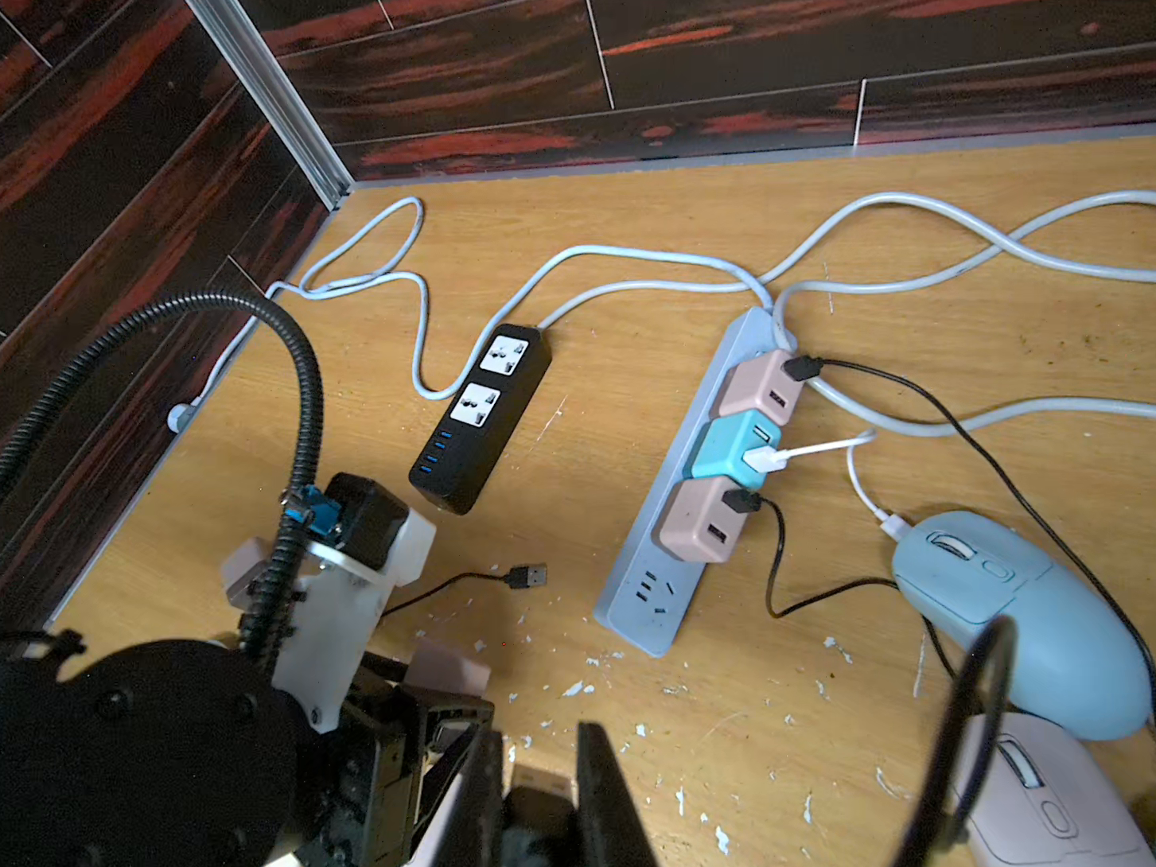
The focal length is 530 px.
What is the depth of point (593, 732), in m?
0.087
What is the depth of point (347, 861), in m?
0.189
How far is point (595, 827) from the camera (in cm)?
6.8
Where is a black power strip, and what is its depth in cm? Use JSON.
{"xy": [484, 412], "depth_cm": 43.0}
